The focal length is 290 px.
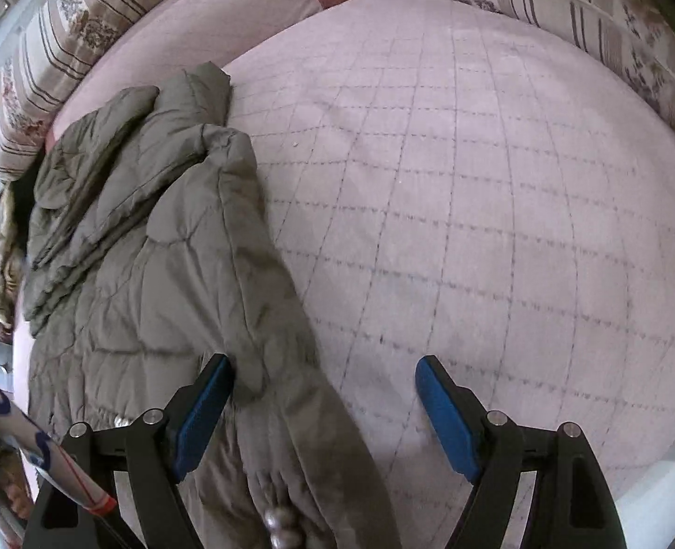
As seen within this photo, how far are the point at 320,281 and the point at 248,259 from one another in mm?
42

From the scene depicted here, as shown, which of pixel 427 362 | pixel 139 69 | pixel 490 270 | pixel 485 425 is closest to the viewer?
pixel 485 425

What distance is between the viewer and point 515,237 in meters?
0.124

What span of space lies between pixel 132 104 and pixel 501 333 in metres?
0.389

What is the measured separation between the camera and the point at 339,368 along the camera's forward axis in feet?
0.457

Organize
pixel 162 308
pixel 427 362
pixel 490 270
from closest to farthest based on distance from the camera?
pixel 427 362 → pixel 490 270 → pixel 162 308

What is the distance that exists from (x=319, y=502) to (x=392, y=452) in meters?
0.049

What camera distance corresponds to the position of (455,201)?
0.138m

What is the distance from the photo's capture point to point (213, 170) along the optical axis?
6.78 inches

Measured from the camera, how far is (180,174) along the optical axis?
0.203 m

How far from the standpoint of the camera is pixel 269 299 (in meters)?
0.134

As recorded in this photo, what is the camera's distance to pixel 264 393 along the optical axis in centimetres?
10.5

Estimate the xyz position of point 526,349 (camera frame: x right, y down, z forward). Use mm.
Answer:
(85, 33, 106)

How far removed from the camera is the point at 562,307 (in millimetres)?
103

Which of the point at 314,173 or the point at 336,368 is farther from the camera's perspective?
the point at 314,173

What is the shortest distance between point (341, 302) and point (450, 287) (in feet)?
0.186

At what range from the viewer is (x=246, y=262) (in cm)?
13.8

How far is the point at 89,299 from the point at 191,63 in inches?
18.10

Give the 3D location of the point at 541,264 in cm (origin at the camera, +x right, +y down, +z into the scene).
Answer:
(9.9, -0.5, 11.4)

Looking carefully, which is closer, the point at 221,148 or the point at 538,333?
the point at 538,333

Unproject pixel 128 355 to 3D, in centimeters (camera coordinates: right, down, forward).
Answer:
(-14.8, 5.7, 15.9)

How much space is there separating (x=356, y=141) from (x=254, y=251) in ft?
0.303
